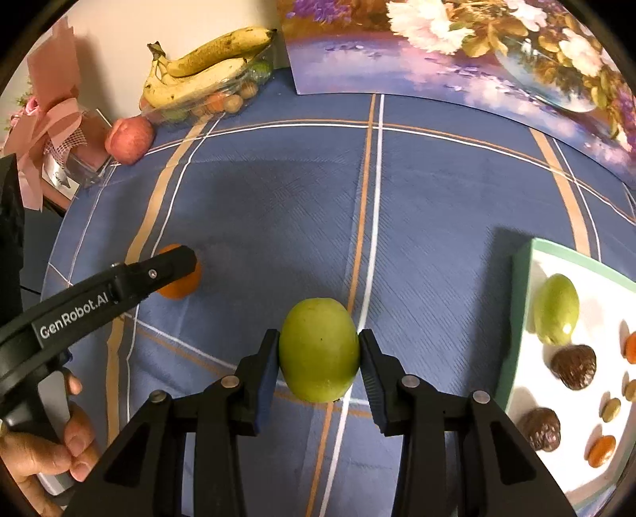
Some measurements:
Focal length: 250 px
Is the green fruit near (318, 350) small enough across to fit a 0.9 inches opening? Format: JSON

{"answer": false}

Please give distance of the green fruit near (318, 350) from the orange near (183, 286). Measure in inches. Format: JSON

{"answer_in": 4.1}

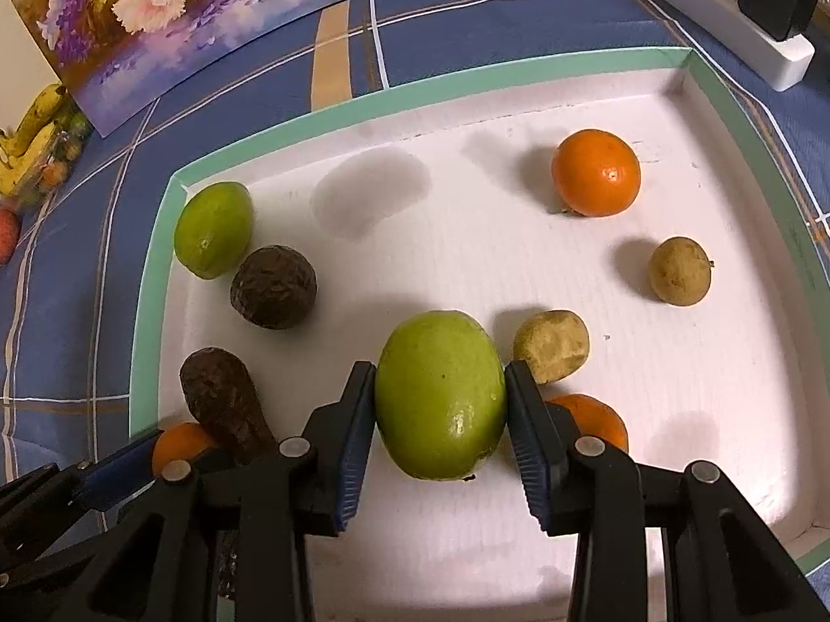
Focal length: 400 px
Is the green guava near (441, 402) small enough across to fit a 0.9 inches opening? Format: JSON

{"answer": false}

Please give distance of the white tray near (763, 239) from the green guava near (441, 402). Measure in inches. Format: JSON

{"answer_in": 5.9}

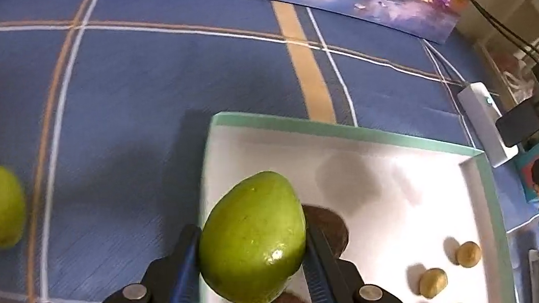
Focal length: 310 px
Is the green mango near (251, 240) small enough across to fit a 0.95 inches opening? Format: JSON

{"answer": false}

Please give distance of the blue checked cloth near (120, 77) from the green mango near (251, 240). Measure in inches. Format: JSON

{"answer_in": 7.2}

